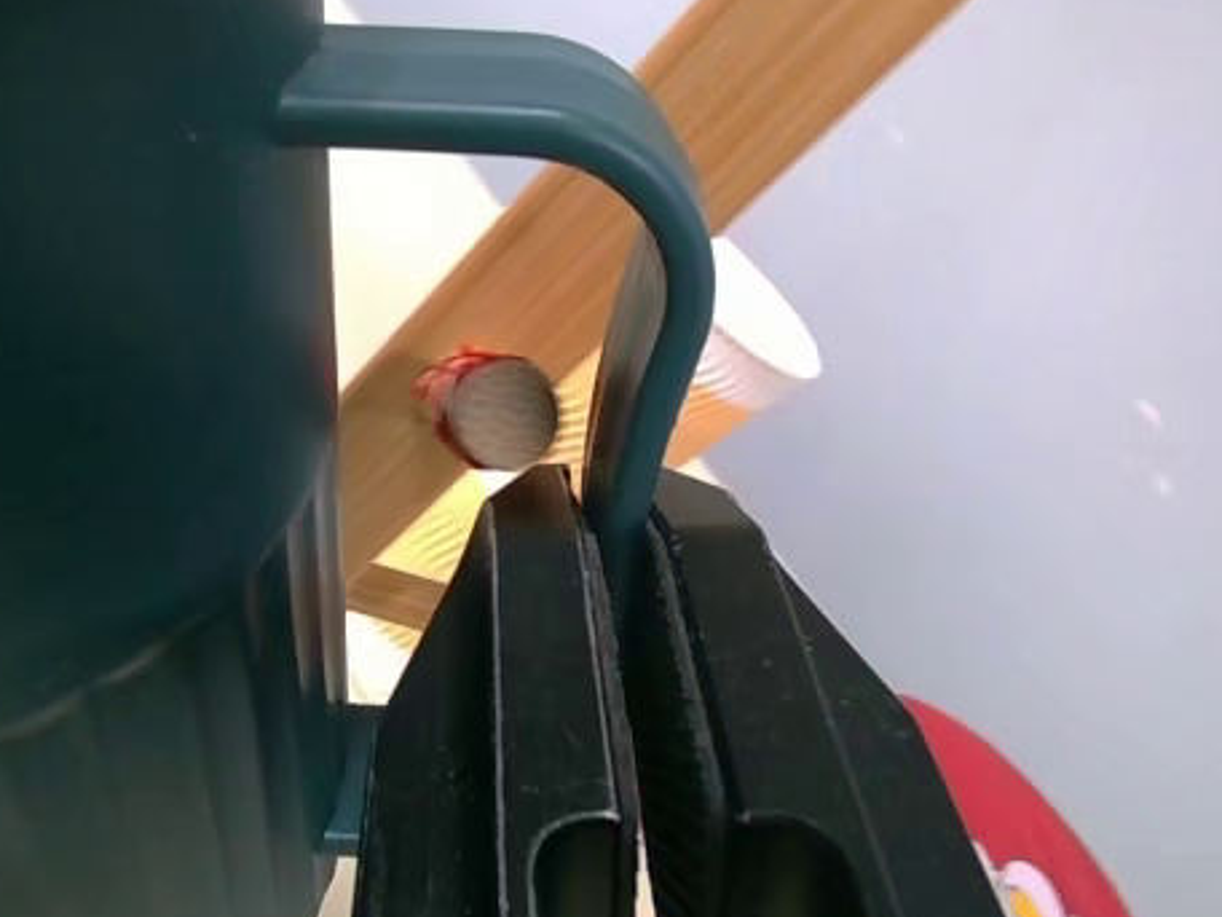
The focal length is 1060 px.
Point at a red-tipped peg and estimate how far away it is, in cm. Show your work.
Pixel: (481, 411)
Endpoints: (449, 449), (534, 364)
Apparent span = sqrt((534 - 449)**2 + (449 - 364)**2) = 120 px
Physical span ~ 1.8 cm
Distance = focal length * physical span / apparent span = 1060 * 1.8 / 120 = 15.9 cm
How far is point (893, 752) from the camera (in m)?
0.062
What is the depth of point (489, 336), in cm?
15.6
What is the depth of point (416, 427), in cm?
16.4
